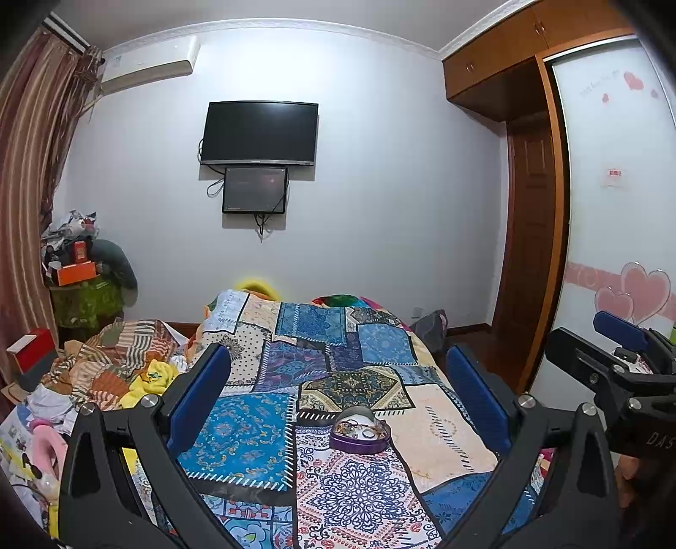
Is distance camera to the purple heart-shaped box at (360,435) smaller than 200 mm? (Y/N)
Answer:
N
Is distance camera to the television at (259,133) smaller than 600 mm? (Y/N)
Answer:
N
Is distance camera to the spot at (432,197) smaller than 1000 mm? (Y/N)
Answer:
N
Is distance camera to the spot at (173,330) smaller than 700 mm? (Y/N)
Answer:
N
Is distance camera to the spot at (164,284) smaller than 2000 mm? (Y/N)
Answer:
Y
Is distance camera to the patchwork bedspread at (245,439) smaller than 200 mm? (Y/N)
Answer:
N
